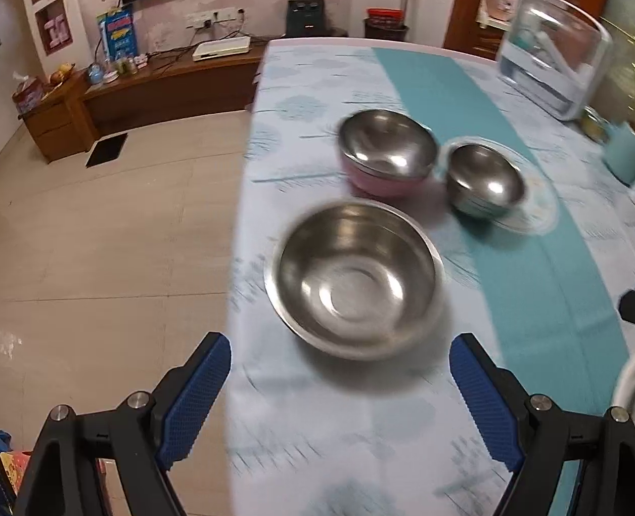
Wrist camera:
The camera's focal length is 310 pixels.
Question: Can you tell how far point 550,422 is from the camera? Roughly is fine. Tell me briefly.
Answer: Point 550,422 sits 6 cm from the camera.

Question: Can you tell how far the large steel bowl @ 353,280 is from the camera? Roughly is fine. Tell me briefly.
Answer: The large steel bowl @ 353,280 sits 30 cm from the camera.

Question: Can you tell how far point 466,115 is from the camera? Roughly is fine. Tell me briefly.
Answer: Point 466,115 sits 48 cm from the camera.

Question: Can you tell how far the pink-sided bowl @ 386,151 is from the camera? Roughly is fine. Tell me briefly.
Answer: The pink-sided bowl @ 386,151 sits 36 cm from the camera.

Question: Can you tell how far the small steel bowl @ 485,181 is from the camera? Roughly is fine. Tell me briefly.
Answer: The small steel bowl @ 485,181 sits 34 cm from the camera.

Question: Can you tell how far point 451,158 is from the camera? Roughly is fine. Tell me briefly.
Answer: Point 451,158 sits 33 cm from the camera.

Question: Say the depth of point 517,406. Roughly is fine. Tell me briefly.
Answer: Relative to the camera, point 517,406 sits at a depth of 7 cm.

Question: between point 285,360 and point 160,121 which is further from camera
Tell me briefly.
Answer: Of point 285,360 and point 160,121, the more distant from the viewpoint is point 160,121.

